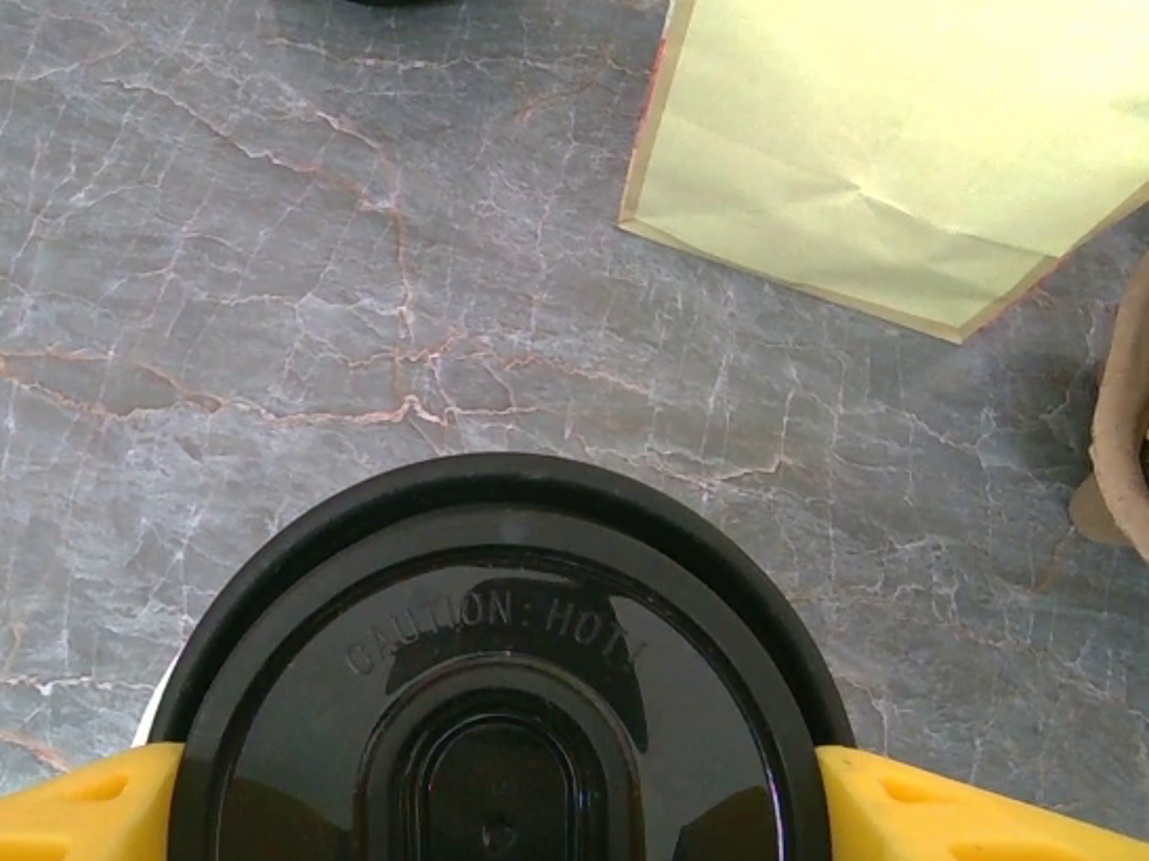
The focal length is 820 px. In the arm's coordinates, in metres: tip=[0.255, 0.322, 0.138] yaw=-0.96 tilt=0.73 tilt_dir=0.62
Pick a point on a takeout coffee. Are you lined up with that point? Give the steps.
Takeout coffee: at (494, 681)
Spot straight below the gripper: (509, 791)
Offset right in the image ≈ -0.001 m
Offset up in the image ≈ 0.012 m
Image right, in the arm's axes = (cos(yaw), sin(yaw)) = (cos(-0.96), sin(-0.96)) = (0.574, -0.819)
Image up, in the arm's axes = (-sin(yaw), cos(yaw)) = (0.819, 0.574)
Move = offset right × image right + offset up × image up = -0.001 × (0.574, -0.819) + 0.012 × (0.819, 0.574) = (0.009, 0.008) m
Goal = tip + move = (0.255, 0.322) + (0.009, 0.008) = (0.264, 0.330) m
Length of the move = √(0.009² + 0.008²) = 0.012 m
Lined up (within 0.02 m)? 0.012 < 0.02, so yes
